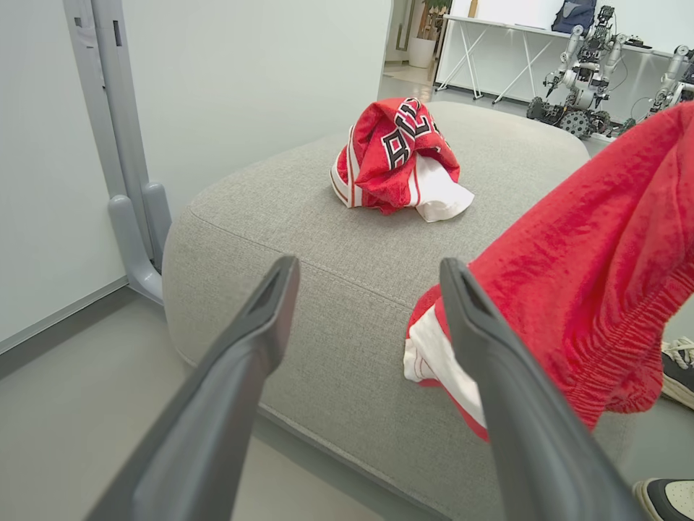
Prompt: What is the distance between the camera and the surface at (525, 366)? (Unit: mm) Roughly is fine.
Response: 69 millimeters

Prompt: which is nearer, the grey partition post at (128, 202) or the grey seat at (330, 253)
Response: the grey seat

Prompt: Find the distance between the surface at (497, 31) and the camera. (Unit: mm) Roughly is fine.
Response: 3379 millimeters

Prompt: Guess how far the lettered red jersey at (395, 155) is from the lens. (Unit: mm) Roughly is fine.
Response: 343 millimeters

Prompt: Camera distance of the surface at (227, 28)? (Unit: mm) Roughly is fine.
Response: 654 millimeters

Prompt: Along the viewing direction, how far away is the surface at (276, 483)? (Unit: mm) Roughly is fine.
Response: 482 millimeters

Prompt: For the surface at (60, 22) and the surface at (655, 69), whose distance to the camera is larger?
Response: the surface at (655, 69)

